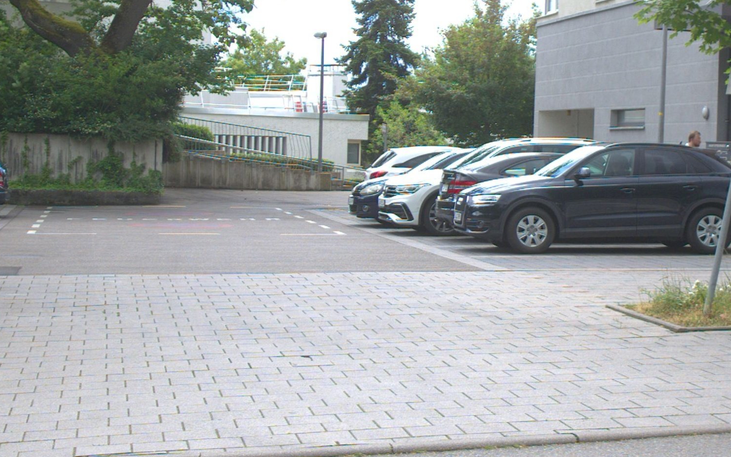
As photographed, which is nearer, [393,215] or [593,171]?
[593,171]

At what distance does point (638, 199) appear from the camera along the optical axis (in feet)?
77.2

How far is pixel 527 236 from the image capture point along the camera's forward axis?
76.6 feet

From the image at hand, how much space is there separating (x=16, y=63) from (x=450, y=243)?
1670 cm

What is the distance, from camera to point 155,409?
10.5 m

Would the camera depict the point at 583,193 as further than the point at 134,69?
No

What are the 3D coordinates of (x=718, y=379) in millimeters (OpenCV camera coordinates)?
(2367, 1006, 11284)

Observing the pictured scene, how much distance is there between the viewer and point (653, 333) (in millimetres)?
13783

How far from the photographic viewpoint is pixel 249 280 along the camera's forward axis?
61.8 feet

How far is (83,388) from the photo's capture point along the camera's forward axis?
11507 millimetres

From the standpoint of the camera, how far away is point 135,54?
3974 centimetres

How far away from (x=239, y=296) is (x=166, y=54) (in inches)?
994

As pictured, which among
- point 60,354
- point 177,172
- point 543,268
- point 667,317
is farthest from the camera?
point 177,172

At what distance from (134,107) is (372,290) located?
23.3 metres

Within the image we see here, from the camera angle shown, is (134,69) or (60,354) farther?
(134,69)

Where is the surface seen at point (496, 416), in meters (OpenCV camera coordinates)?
(0.78, 1.11, 10.01)

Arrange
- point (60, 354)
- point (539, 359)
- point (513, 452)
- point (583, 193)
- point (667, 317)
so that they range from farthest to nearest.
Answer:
point (583, 193) → point (667, 317) → point (60, 354) → point (539, 359) → point (513, 452)

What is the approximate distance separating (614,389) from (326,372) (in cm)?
213

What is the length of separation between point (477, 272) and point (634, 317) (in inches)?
202

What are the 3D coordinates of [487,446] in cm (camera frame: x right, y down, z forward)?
(65, 116, 900)

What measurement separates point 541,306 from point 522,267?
5.15 m

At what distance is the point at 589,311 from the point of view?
51.3 ft

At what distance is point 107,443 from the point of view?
941cm
